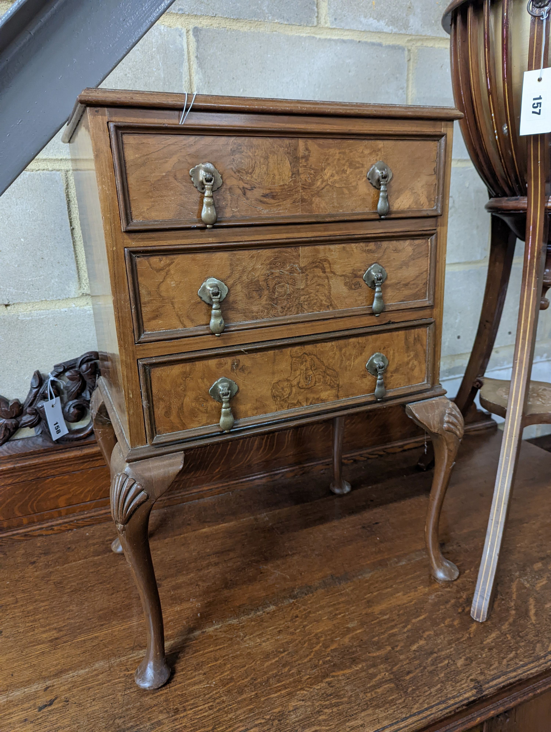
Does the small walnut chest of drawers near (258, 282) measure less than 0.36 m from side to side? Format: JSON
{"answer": false}

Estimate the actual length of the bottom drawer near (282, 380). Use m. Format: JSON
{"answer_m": 0.412}

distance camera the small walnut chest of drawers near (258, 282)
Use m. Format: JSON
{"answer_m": 0.832}

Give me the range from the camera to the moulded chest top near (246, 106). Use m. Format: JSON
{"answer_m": 0.760}

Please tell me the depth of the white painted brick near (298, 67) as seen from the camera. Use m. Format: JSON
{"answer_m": 1.229}

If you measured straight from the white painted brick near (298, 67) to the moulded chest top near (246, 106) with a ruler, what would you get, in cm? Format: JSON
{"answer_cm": 54.9}

